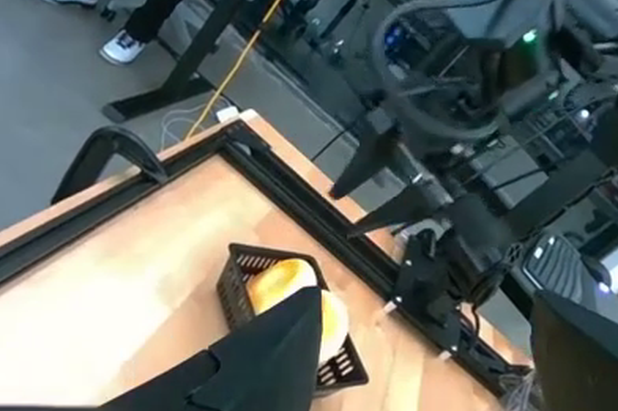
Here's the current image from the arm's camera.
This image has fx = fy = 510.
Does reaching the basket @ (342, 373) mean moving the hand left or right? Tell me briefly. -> Left for the basket.
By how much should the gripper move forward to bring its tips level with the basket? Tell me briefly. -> Around 0.323 m to go.
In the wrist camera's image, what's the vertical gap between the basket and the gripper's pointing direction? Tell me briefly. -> 0.257 m down.
